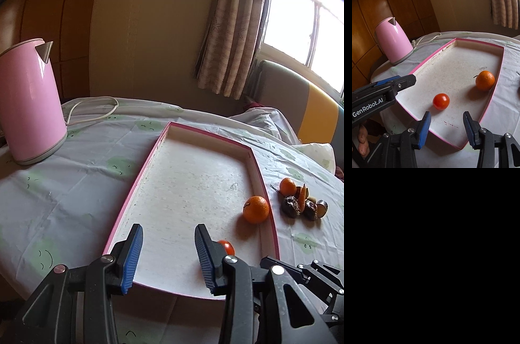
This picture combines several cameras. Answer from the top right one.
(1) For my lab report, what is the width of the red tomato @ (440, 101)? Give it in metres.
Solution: Approx. 0.029 metres
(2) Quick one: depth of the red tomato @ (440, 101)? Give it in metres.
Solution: Approx. 0.138 metres
